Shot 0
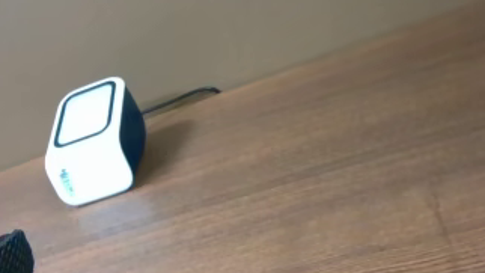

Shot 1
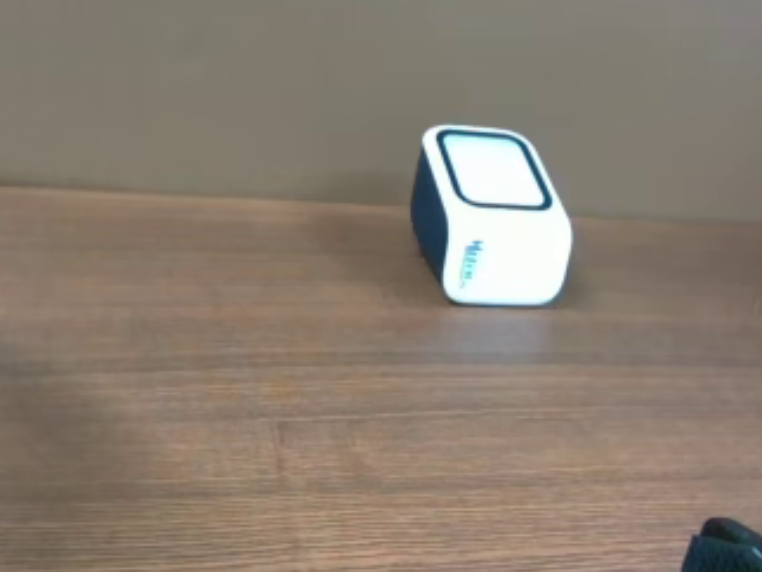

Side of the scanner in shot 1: right.
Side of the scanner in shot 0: left.
